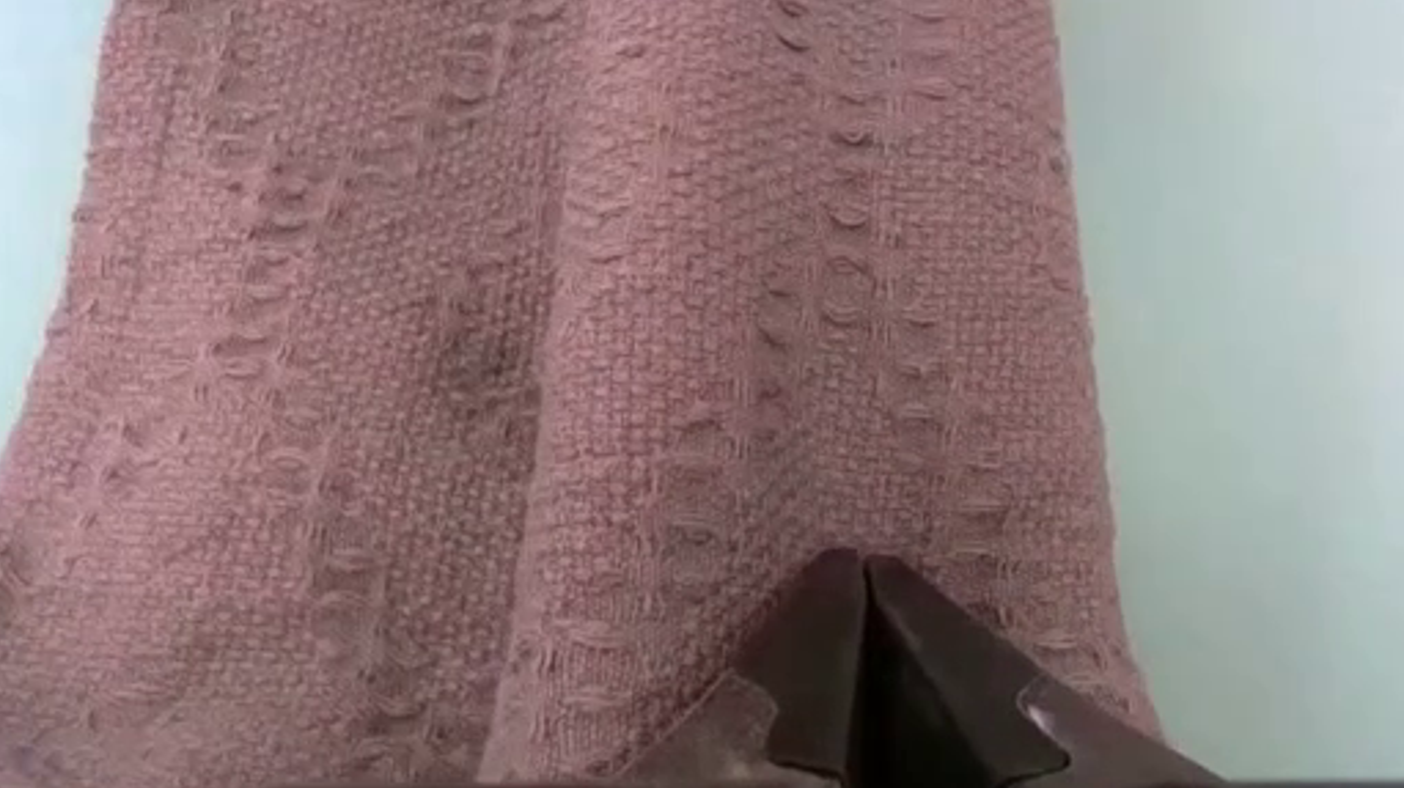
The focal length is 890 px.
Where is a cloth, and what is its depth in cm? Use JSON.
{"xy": [570, 314], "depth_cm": 11.4}
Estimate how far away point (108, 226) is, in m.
0.122
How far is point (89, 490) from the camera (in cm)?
11.6
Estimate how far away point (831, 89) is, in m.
0.121
